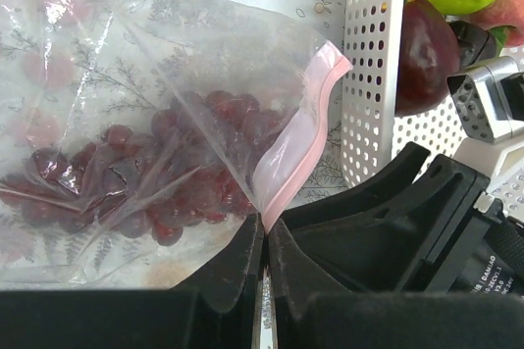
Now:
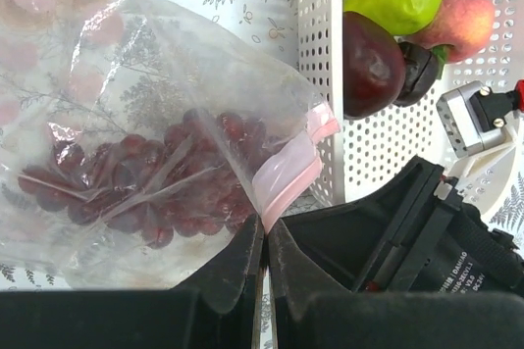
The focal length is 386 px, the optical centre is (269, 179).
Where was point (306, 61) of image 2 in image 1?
[354, 39]
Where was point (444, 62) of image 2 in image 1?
[501, 45]
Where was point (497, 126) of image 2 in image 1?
moved
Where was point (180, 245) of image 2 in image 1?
[209, 232]
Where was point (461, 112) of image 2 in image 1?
moved
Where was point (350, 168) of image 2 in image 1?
hidden
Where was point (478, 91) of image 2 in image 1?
moved
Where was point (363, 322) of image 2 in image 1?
on the gripper
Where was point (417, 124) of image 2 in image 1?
hidden
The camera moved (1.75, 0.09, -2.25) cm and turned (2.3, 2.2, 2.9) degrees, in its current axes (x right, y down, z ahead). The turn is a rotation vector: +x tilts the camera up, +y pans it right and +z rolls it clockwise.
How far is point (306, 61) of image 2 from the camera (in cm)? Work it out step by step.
Same point in image 1: (354, 39)
Lens distortion: small
Corrected for the turn = (354, 39) rotated by (-2.3, -2.2, -2.9) degrees = (331, 54)
Parallax in x = 331 − 306 = 25 px
Pixels from centre = 331 − 269 = 62 px
Depth = (focal length × move right − pixels from centre × move ahead) ÷ parallax = (386 × 1.75 − 62 × (-2.25)) ÷ 25 = (675.5 − (-139.5)) ÷ 25 = 815 ÷ 25 = 32.6 cm
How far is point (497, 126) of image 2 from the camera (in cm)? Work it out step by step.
Same point in image 1: it moved, so can't triangulate
Depth by eye ≈ 21.9 cm
